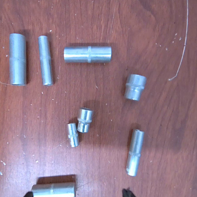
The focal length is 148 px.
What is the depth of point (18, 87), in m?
0.17
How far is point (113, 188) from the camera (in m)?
0.17
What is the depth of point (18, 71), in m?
0.15
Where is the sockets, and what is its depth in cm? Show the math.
Position in the image: (87, 54)
Edges: (63, 54), (111, 54)
Size in pixels = 111 - 63 = 48 px
True size ~ 4.7 cm
Depth = focal length * true size / size in pixels = 148 * 4.7 / 48 = 14.5 cm
